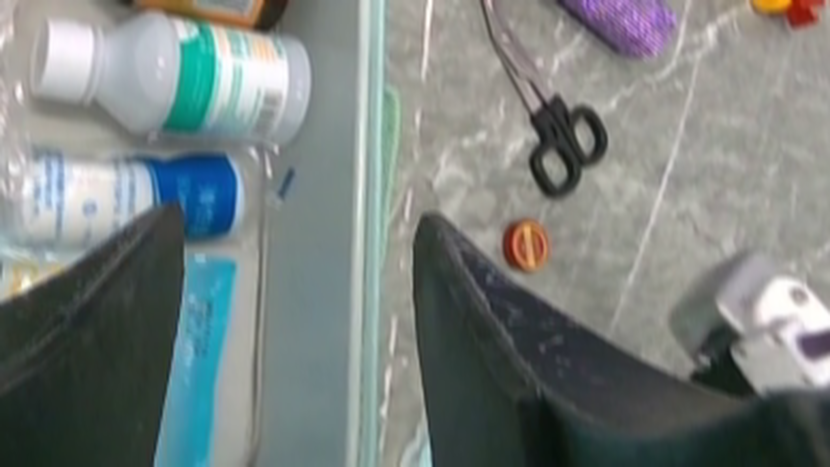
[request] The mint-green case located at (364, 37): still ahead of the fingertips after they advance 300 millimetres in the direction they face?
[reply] no
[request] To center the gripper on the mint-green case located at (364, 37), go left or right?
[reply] right
